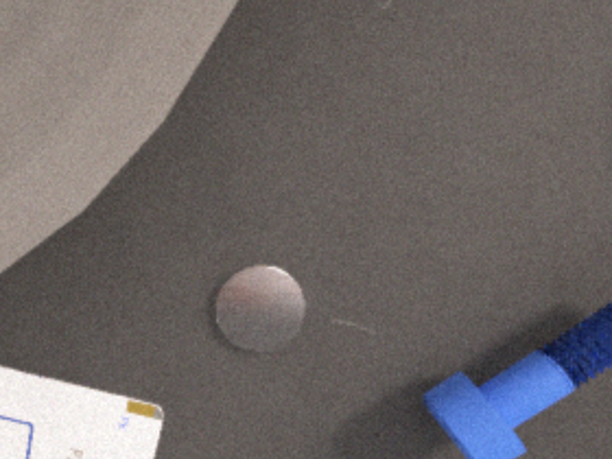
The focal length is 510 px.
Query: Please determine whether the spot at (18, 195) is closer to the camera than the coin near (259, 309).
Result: Yep.
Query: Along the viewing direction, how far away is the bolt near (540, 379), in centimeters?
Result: It's 11.9 centimeters away.
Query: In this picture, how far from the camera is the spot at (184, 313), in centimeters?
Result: Estimated at 12.2 centimeters.
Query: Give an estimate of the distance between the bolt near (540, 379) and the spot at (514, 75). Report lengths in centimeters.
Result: Estimated: 6.6 centimeters.
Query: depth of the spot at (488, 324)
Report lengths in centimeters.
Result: I'd estimate 13.3 centimeters.
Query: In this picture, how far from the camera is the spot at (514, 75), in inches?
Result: 5.0 inches, roughly.
